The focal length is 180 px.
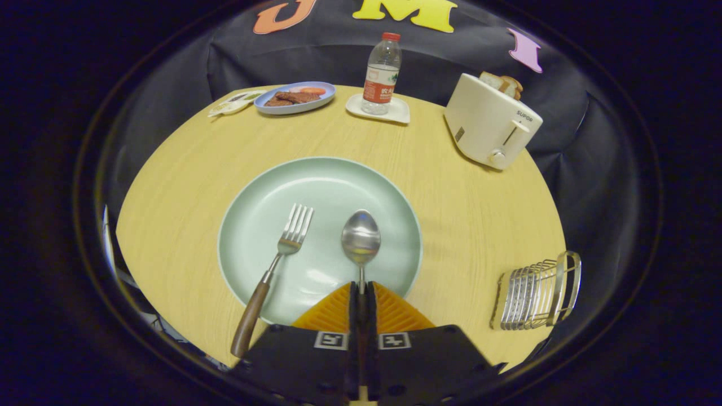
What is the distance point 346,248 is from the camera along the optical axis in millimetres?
165

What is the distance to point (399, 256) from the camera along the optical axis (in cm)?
17.3

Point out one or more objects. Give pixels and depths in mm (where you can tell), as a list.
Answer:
- water bottle (382, 73)
- sachet (234, 103): 318 mm
- white toaster (490, 121): 209 mm
- pale green plate (265, 225): 173 mm
- small white tray (397, 110): 362 mm
- wire cutlery holder (538, 296)

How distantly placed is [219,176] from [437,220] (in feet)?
1.063

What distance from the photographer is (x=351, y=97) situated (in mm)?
359

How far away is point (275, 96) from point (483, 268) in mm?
557

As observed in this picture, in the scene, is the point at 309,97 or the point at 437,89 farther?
the point at 437,89

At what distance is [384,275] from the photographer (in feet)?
0.534

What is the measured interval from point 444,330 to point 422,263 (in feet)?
0.411

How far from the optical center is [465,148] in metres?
0.283

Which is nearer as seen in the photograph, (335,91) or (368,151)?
(368,151)

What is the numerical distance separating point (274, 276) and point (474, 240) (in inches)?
9.56

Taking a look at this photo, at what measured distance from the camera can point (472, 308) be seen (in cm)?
15.5

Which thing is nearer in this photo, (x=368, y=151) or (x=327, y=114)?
(x=368, y=151)

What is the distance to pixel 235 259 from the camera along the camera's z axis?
0.142 metres

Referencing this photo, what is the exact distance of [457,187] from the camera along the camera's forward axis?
0.256m

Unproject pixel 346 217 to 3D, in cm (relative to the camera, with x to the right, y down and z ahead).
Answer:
(-2.1, 1.2, 19.5)

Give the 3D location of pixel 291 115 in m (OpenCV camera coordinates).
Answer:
(-0.156, -0.220, 0.308)
